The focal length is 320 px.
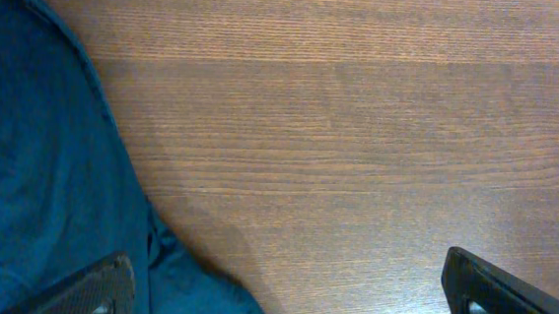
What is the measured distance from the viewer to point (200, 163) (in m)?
0.25

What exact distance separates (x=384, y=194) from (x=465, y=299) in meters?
0.17

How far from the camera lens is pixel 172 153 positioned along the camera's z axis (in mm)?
247

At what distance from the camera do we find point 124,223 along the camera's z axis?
8.57 inches

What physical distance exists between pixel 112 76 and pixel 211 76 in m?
0.07

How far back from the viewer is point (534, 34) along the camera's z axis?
0.27m

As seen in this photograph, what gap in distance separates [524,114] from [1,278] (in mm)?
412

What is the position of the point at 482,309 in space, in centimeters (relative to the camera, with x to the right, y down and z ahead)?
(5.0, 3.8, 7.7)

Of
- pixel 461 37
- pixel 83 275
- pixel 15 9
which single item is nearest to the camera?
pixel 83 275

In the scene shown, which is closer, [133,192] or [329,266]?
[133,192]

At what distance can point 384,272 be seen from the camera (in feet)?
0.83

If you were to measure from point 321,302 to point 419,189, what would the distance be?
4.68 inches

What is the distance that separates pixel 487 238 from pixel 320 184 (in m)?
0.15

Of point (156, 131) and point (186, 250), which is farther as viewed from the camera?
point (156, 131)

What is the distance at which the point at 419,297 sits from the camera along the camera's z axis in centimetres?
25.2

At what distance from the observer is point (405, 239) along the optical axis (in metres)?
0.25

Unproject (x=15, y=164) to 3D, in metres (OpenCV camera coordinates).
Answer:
(-0.175, 0.005, 0.216)

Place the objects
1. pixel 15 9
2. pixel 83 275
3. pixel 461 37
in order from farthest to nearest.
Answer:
pixel 461 37 > pixel 15 9 > pixel 83 275

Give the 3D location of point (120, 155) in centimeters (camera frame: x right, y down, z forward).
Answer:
(-11.0, -0.1, 22.5)

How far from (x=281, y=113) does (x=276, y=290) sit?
0.450 ft

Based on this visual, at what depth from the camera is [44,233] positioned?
0.22 meters

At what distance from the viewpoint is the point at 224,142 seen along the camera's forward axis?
24.9 cm
